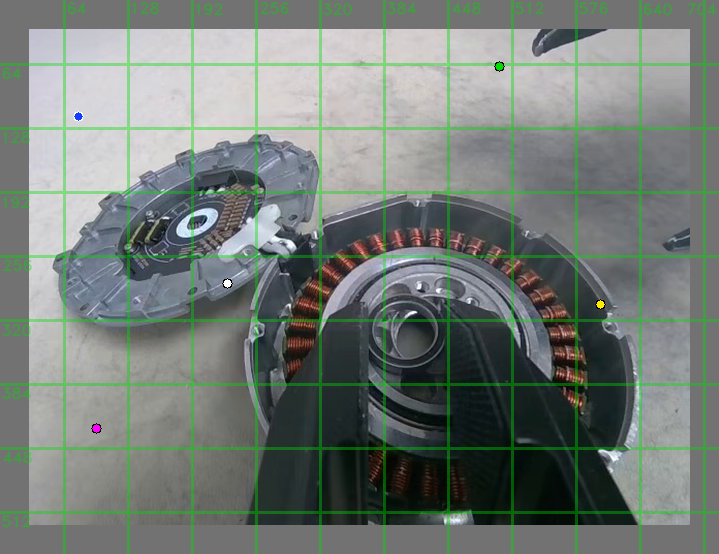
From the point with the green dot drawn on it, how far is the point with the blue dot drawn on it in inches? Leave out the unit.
8.7
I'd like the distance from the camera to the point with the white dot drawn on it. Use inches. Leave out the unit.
4.3
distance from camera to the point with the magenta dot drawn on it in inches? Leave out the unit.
4.3
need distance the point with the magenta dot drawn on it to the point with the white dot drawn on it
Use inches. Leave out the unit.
2.1
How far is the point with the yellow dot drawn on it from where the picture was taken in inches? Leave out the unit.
3.9
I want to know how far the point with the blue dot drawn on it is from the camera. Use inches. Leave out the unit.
8.1
